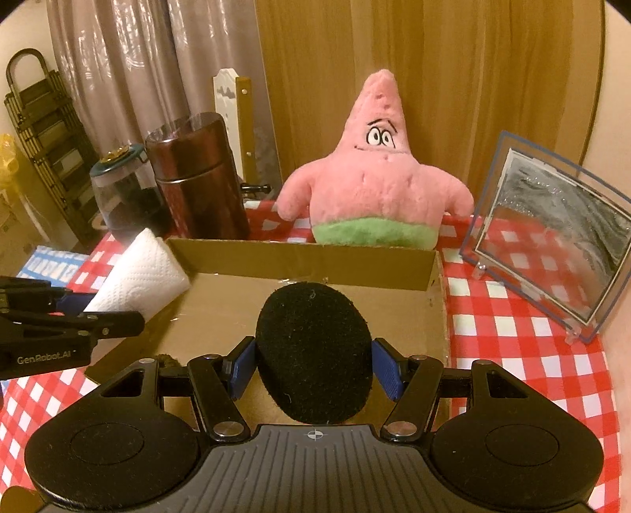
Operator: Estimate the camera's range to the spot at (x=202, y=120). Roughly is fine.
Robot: About 31 centimeters.
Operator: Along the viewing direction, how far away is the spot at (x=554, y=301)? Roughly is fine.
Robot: Close to 27 centimeters.
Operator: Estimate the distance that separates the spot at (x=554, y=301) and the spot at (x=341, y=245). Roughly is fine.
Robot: My estimate is 27 centimeters.
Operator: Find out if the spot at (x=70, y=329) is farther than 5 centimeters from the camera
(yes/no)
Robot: yes
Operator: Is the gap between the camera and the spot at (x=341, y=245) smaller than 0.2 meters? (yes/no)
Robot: no
